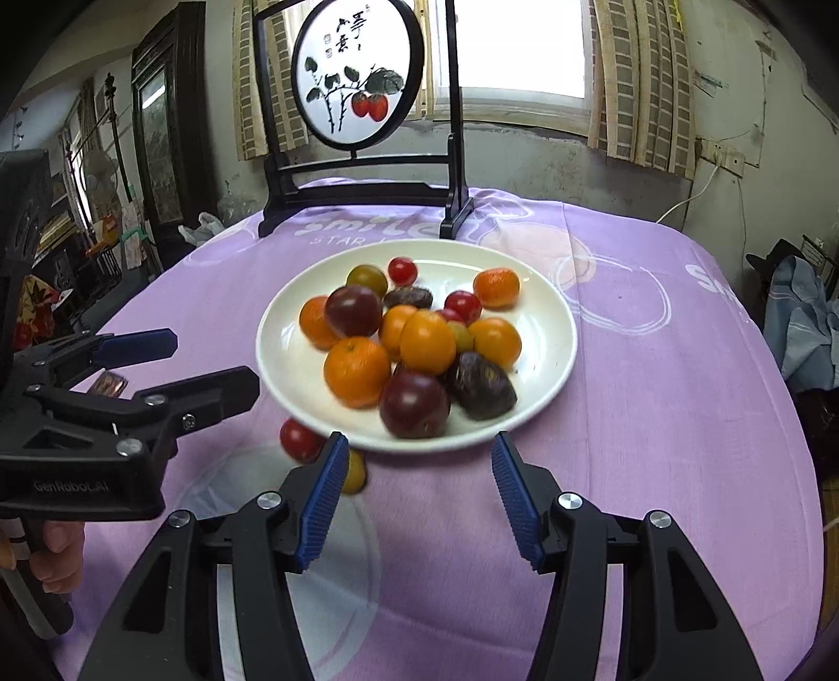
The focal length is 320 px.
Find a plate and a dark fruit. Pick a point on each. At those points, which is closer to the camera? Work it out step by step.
Plate: pixel (289, 362), depth ≈ 23.7 cm
Dark fruit: pixel (415, 405), depth ≈ 16.2 cm
Depths: 16.2 < 23.7
Closer: dark fruit
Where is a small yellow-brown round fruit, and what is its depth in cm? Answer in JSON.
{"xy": [356, 476], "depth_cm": 16.9}
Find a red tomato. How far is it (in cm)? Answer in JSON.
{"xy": [464, 304], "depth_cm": 25.6}
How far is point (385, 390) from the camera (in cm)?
17.7
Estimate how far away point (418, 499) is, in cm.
17.1
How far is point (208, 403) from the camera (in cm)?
8.8
